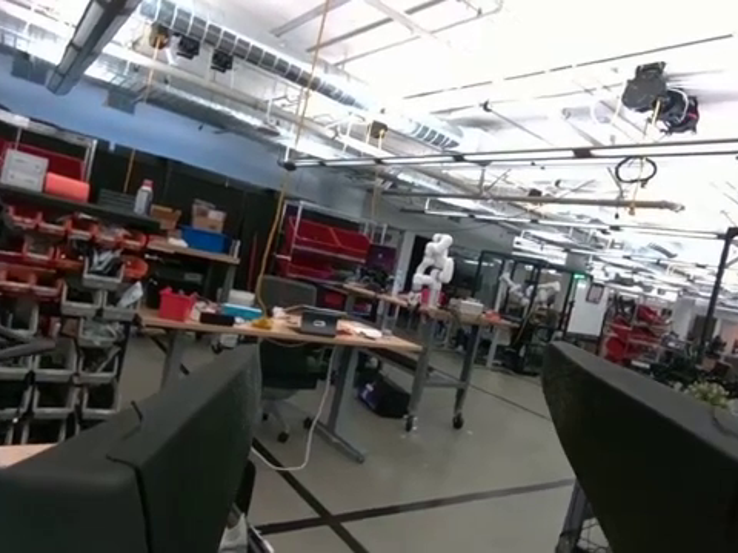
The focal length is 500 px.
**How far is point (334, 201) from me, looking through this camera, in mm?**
That's 5450 mm.

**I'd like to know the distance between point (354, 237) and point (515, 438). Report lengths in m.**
Somewhere around 2.503 m.

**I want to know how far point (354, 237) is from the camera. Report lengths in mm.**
I'd estimate 5286 mm.

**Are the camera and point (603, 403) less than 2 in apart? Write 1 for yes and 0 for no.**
0

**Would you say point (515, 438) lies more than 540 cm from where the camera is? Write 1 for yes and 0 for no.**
0

